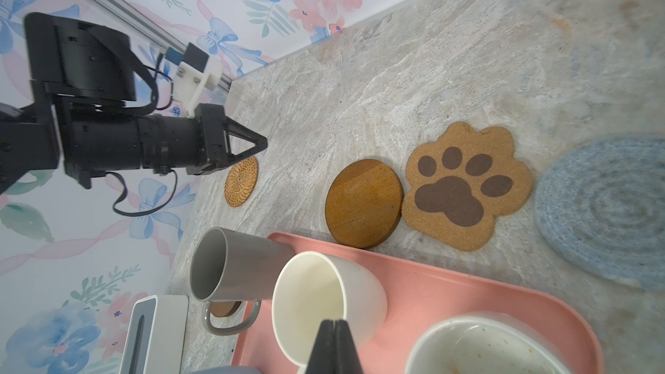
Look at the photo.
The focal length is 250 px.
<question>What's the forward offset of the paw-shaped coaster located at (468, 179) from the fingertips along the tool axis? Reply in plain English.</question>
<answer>16.3 cm or so.</answer>
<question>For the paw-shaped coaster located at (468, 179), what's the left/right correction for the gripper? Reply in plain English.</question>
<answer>I'd say 13.8 cm right.</answer>
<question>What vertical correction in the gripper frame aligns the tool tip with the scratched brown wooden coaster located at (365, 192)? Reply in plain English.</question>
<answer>The gripper's vertical error to the scratched brown wooden coaster located at (365, 192), expressed in its own frame, is 5.2 cm down.</answer>
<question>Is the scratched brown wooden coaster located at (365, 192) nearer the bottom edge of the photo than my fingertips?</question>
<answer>No.</answer>
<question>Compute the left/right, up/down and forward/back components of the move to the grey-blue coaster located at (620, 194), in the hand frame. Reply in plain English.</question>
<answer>It's 21.3 cm right, 0.5 cm up and 9.8 cm forward.</answer>
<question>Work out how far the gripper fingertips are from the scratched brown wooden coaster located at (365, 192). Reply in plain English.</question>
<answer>Approximately 22.6 cm.</answer>
